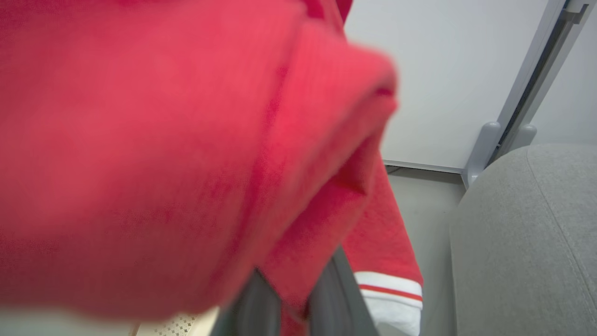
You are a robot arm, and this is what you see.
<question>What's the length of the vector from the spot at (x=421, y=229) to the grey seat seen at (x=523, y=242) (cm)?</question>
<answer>38.0</answer>
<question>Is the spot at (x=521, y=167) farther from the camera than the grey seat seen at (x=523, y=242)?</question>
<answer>yes</answer>
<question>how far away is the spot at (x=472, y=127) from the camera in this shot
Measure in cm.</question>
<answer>58.7</answer>
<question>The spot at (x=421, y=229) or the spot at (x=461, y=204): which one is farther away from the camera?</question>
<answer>spot at (x=421, y=229)</answer>
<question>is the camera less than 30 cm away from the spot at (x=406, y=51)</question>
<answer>no</answer>
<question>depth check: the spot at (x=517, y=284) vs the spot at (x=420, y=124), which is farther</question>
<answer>spot at (x=420, y=124)</answer>
